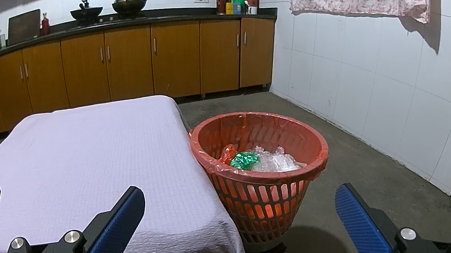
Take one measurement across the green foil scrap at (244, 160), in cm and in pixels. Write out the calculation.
Physical size ≈ 6.6 cm
Endpoints: (230, 160), (260, 161)
Size in pixels = √((260 − 230)² + (161 − 160)²) = 30 px
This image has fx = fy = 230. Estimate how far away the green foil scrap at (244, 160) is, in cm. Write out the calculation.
Depth = focal length × physical size ÷ size in pixels = 230 × 6.6 ÷ 30 = 50.6 cm
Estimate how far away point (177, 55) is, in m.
1.789
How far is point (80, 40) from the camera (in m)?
1.355
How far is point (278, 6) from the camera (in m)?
1.980
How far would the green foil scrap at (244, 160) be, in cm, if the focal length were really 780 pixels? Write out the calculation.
Depth = focal length × physical size ÷ size in pixels = 780 × 6.6 ÷ 30 = 171.6 cm
